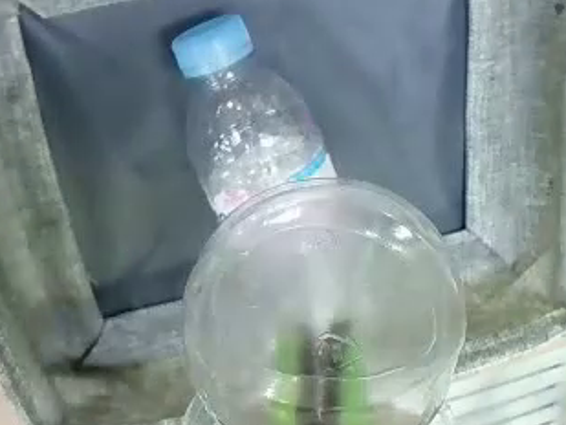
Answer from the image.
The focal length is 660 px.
the surface at x=499, y=180 depth value ... 14 inches
nearest to cam (the surface at x=462, y=11|the surface at x=248, y=253) ... the surface at x=248, y=253
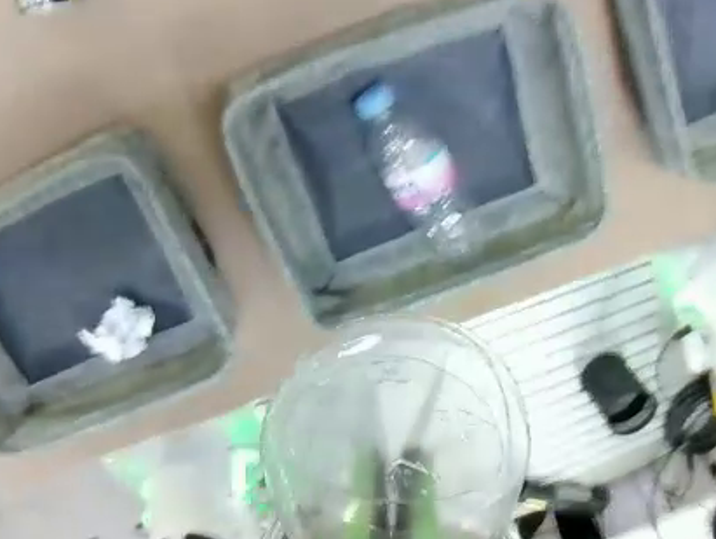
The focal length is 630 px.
the surface at x=446, y=518 depth value ... 4 inches
nearest to cam (the surface at x=420, y=443|the surface at x=135, y=393) ... the surface at x=420, y=443
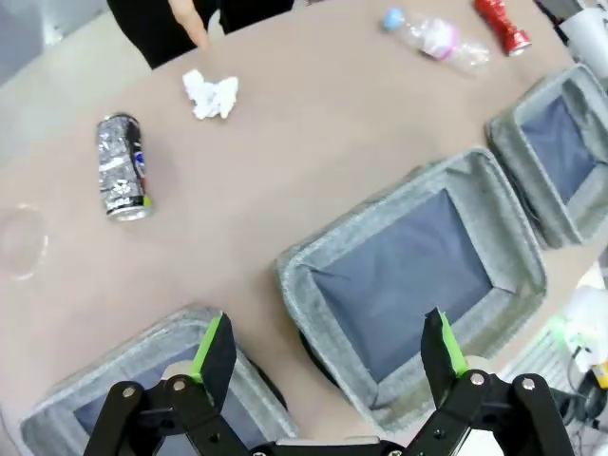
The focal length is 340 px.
the surface at x=259, y=199 depth value ... 15 inches
nearest to cam (the surface at x=107, y=148|the surface at x=542, y=313) ... the surface at x=107, y=148
